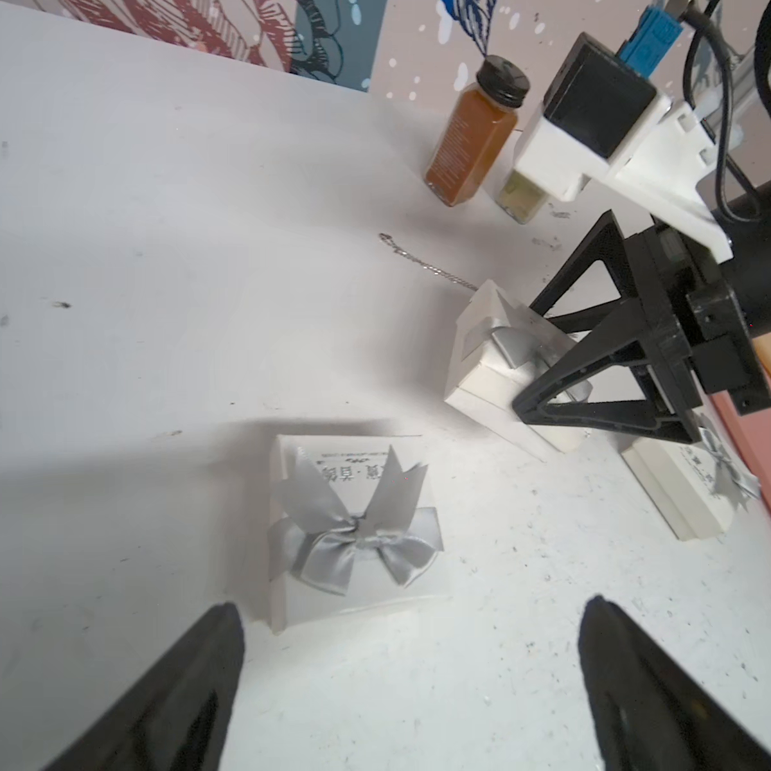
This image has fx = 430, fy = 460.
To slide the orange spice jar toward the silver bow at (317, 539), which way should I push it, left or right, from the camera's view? left
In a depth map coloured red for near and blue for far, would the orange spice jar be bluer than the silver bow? yes
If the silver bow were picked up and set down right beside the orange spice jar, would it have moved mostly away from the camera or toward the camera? away from the camera
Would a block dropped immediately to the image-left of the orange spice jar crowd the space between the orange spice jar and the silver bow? yes
